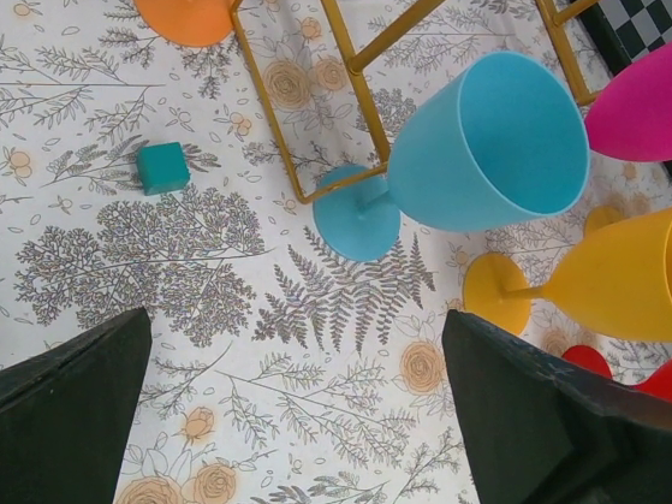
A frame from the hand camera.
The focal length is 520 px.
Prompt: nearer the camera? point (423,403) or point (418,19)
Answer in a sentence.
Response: Of point (423,403) and point (418,19), the lower depth value goes to point (418,19).

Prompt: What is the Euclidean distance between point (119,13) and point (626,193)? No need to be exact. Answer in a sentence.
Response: Point (626,193) lies at a distance from point (119,13) of about 51cm.

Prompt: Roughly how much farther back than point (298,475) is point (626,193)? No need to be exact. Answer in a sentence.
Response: The distance from the camera to point (626,193) exceeds that to point (298,475) by 21cm.

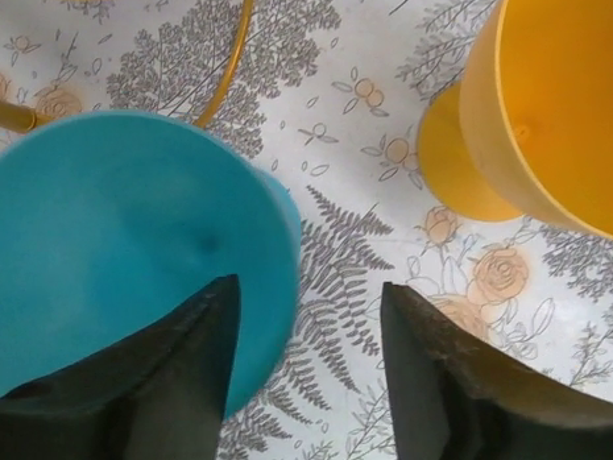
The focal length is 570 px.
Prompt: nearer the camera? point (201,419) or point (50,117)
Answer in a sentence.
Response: Of point (201,419) and point (50,117), the lower depth value goes to point (201,419).

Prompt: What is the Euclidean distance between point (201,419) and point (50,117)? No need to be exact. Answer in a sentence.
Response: Point (50,117) lies at a distance from point (201,419) of about 25cm.

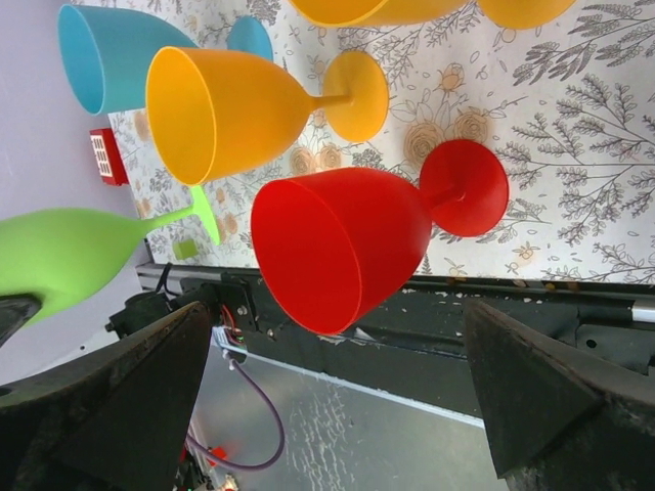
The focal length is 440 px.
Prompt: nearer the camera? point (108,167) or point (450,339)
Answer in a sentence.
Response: Of point (108,167) and point (450,339), the lower depth value goes to point (450,339).

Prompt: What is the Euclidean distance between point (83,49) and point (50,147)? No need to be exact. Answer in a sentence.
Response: Point (50,147) lies at a distance from point (83,49) of about 50cm.

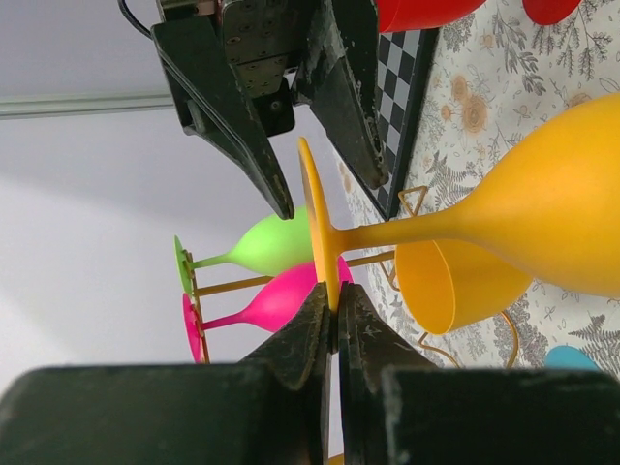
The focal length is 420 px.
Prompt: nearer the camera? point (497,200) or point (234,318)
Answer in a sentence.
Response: Of point (497,200) and point (234,318), the lower depth value goes to point (497,200).

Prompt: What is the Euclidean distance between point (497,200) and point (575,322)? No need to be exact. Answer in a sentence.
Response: Point (575,322) lies at a distance from point (497,200) of about 31cm.

